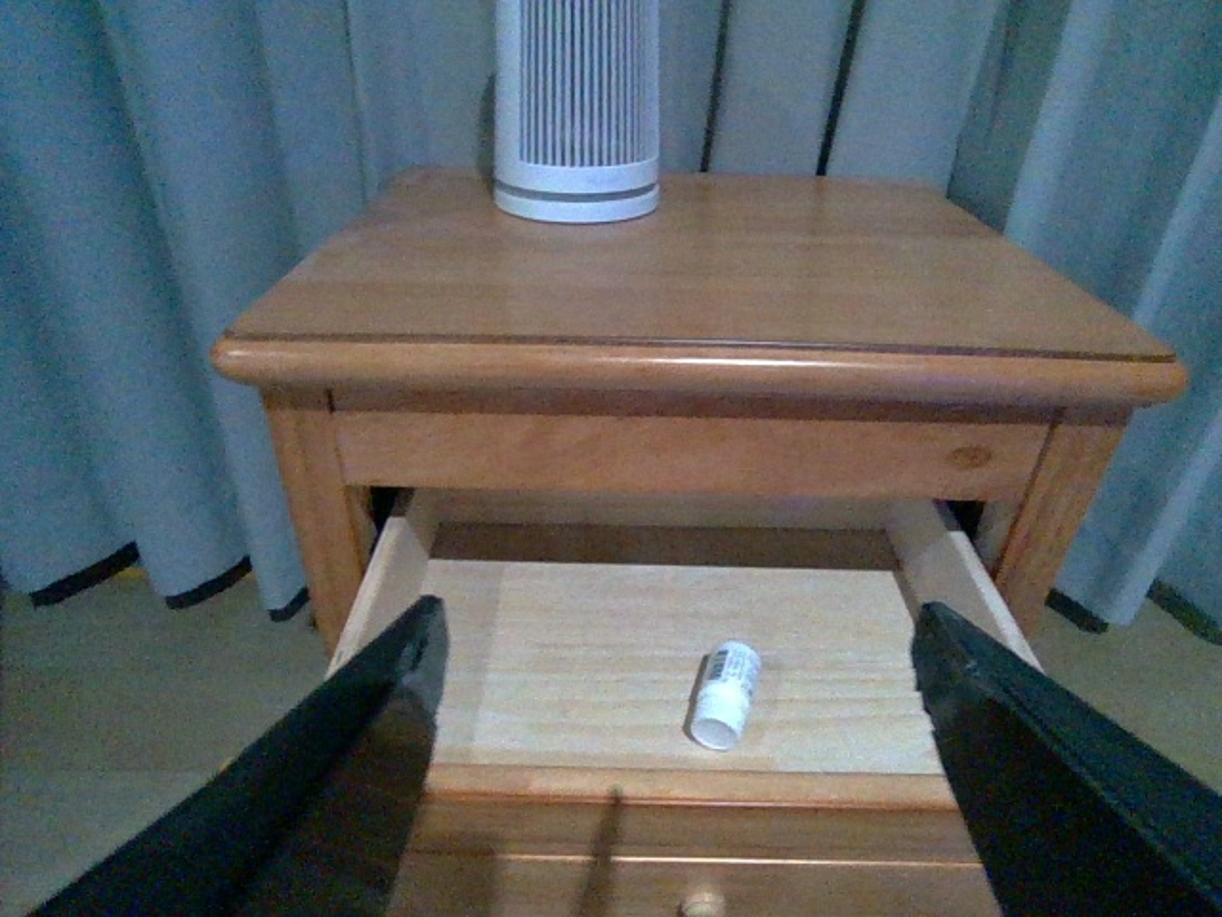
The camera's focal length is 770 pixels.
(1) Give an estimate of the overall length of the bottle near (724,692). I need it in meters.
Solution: 0.061 meters.
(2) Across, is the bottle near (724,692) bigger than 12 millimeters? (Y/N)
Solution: Y.
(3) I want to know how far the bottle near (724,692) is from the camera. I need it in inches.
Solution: Around 16.4 inches.
